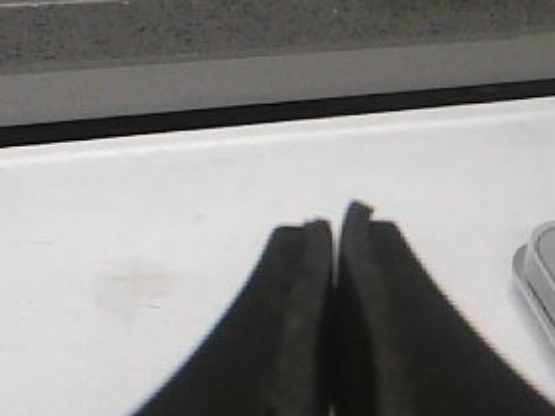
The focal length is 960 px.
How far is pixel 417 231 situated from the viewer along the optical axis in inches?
20.75

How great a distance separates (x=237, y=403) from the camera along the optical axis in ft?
0.27

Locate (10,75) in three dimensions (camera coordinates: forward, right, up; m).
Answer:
(0.557, -0.153, 0.077)

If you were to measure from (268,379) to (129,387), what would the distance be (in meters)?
0.38

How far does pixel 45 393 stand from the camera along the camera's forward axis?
1.465 ft

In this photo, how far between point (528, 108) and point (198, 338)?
282 mm

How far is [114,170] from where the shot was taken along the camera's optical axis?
0.57 metres

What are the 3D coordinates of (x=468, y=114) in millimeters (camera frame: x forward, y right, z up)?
(615, 124, 60)

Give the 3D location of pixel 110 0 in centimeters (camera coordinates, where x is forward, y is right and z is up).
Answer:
(52.9, -9.3, 11.5)

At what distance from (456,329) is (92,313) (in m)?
0.41

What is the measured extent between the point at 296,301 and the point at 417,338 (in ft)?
0.05

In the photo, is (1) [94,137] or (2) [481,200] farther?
(1) [94,137]

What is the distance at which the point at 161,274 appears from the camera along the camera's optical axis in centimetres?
50.2

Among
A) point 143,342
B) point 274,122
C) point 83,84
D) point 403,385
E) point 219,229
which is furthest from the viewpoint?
point 274,122

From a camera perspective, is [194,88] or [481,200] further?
[194,88]

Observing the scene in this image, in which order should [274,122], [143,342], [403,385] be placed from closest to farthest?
[403,385]
[143,342]
[274,122]

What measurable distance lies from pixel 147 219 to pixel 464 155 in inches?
7.60

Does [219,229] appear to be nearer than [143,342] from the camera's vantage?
No

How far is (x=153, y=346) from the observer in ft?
1.53

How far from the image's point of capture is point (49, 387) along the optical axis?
1.471ft

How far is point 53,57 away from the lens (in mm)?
546

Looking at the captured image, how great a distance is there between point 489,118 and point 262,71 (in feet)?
0.49

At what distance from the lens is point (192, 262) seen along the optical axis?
0.51 m
